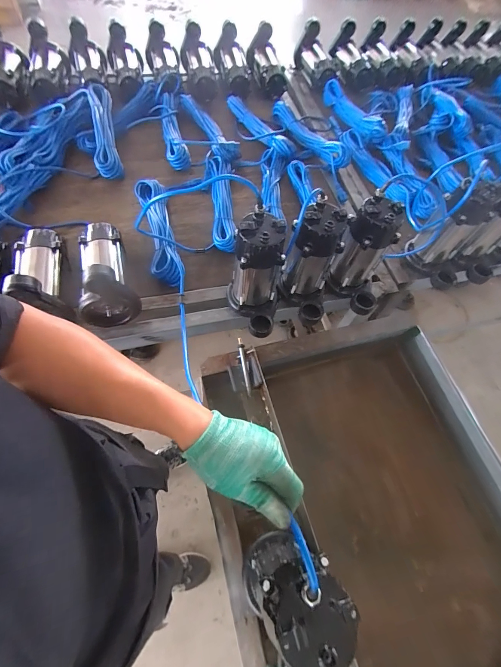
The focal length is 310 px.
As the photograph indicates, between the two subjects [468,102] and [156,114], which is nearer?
[156,114]

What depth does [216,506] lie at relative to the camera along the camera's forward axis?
1.784 feet

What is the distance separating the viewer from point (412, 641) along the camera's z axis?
611 millimetres

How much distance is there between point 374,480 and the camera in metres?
0.740

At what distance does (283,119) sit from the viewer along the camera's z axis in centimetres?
100.7

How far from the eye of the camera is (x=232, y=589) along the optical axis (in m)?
0.494

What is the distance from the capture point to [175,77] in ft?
3.146

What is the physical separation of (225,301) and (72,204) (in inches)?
23.42

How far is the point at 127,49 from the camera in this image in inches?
42.06

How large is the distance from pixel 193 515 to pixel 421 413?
941mm

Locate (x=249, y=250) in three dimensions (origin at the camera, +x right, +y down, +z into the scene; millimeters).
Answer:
(-2, -149, 554)

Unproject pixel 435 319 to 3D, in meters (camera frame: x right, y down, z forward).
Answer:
(0.981, -0.072, 1.624)

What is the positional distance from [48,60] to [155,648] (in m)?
2.044

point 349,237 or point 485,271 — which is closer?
point 349,237

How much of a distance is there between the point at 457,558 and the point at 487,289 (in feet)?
5.396

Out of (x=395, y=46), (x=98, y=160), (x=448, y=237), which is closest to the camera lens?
(x=448, y=237)

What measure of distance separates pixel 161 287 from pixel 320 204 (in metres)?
0.407

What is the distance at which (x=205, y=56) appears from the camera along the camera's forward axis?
3.623 ft

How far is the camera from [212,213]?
867 millimetres

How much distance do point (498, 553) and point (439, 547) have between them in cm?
10.1

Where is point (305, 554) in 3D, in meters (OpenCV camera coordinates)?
(0.054, 0.216, 0.300)

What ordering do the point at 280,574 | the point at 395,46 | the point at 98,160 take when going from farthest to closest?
the point at 395,46 > the point at 98,160 > the point at 280,574

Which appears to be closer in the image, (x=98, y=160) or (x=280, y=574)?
(x=280, y=574)
